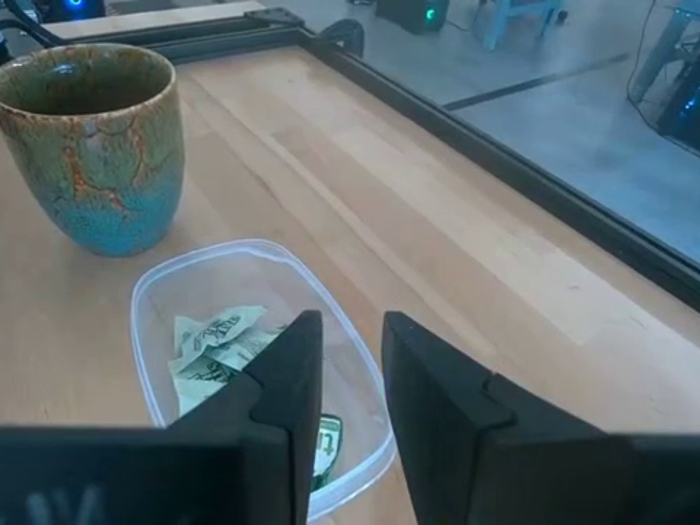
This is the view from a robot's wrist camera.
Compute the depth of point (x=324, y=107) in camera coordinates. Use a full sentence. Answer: The depth of point (x=324, y=107) is 512 mm.
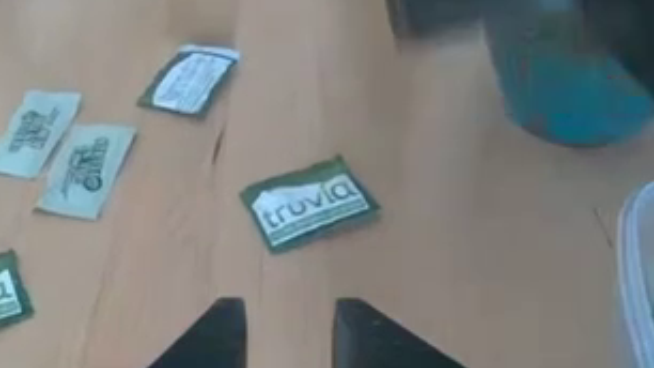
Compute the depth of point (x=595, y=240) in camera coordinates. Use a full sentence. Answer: The depth of point (x=595, y=240) is 296 mm.
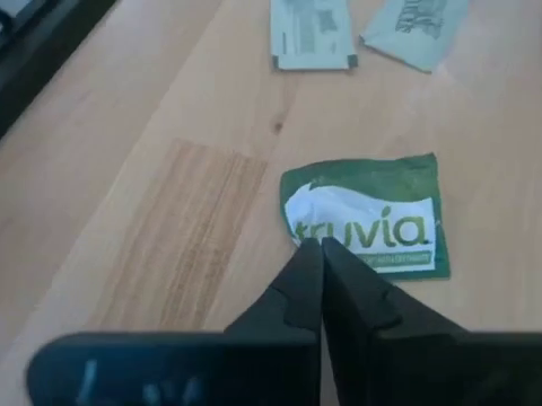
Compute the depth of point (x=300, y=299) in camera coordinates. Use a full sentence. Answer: The depth of point (x=300, y=299) is 69 mm.
